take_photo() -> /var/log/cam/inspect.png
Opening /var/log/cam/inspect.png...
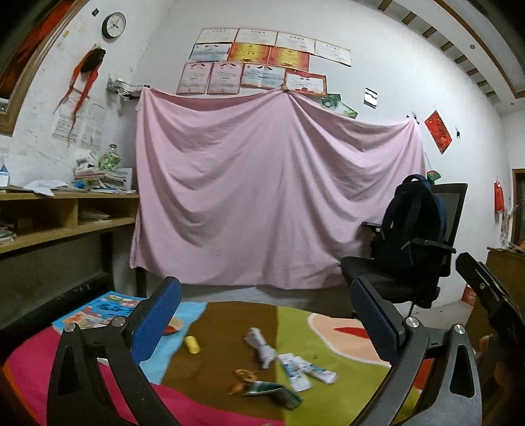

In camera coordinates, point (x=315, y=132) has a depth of 1.042 m.
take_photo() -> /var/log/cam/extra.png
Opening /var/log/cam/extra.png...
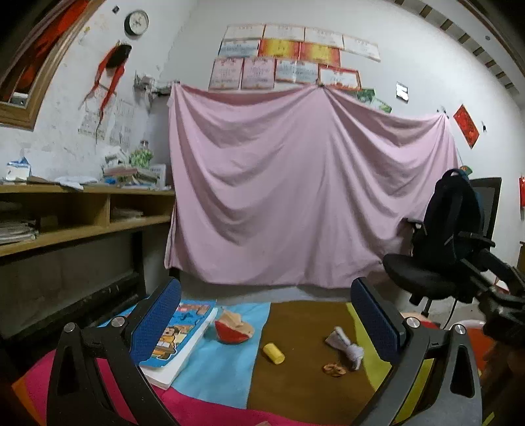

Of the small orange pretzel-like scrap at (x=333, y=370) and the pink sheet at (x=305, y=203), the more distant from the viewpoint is the pink sheet.
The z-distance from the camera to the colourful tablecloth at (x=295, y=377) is 0.175 m.
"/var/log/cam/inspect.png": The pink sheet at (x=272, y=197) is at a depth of 1.067 m.
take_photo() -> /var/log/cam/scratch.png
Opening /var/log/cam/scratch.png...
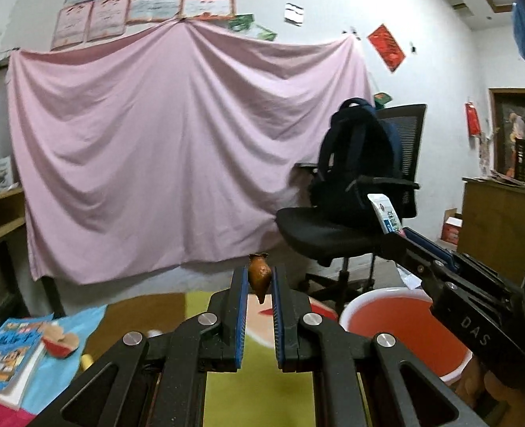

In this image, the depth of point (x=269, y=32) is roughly 0.993 m.
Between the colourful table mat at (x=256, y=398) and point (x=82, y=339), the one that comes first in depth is the colourful table mat at (x=256, y=398).
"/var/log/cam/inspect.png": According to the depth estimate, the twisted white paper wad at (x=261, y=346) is 0.258 m from the camera.
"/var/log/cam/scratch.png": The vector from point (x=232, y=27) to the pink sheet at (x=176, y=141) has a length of 0.644 m.
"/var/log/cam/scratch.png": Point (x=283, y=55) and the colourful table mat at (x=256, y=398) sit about 1.275 m from each other.
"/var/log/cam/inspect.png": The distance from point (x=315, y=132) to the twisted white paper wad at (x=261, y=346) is 1.087 m.
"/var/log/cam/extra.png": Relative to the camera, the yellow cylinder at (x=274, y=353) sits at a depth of 0.205 m.
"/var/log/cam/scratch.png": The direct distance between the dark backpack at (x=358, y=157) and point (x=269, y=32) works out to 0.839 m.
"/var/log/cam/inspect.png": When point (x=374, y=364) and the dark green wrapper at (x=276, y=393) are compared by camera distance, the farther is point (x=374, y=364).
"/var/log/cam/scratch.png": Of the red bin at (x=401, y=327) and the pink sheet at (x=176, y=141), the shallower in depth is the red bin.
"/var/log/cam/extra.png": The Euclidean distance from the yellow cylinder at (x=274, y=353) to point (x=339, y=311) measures 0.184 m.
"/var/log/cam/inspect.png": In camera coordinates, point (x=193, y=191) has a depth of 0.992 m.
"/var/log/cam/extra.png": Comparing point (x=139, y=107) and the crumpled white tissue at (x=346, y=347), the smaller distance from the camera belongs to the crumpled white tissue at (x=346, y=347).
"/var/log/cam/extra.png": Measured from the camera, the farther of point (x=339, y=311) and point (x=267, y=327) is point (x=339, y=311).
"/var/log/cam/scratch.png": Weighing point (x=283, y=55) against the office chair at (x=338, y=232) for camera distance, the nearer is the office chair at (x=338, y=232).
